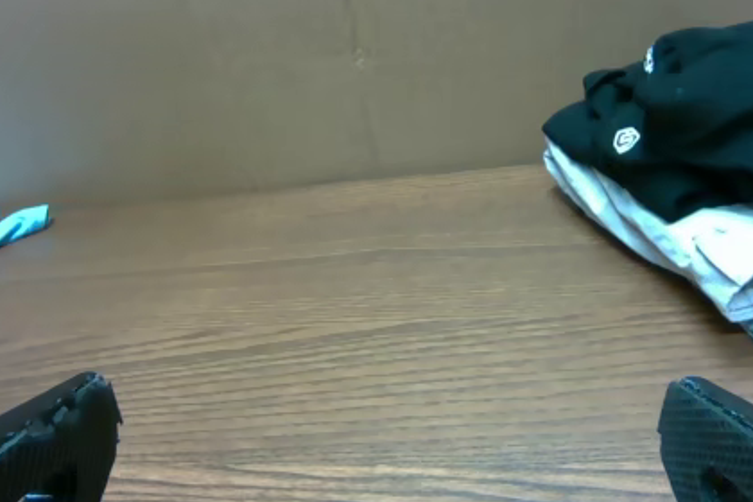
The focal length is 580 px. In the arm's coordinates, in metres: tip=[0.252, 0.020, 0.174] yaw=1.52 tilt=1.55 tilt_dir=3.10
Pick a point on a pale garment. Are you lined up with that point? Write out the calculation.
Pale garment: at (716, 248)
Going straight down, the gripper lands: below the picture
Gap right in the picture ≈ 0.169 m
Gap up in the picture ≈ 0.217 m
Picture right, in the arm's axes = (cos(yaw), sin(yaw)) = (cos(1.52), sin(1.52)) = (0.051, 0.999)
Picture up, in the arm's axes = (-sin(yaw), cos(yaw)) = (-0.999, 0.051)
Move = gap right * picture right + gap up * picture up = 0.169 * (0.051, 0.999) + 0.217 * (-0.999, 0.051) = (-0.208, 0.180) m
New position = tip + move = (0.252, 0.020) + (-0.208, 0.180) = (0.044, 0.200) m
Length of the move = sqrt((-0.208)^2 + 0.180^2) = 0.275 m
Lined up (within 0.02 m)? 0.275 >= 0.02, so no
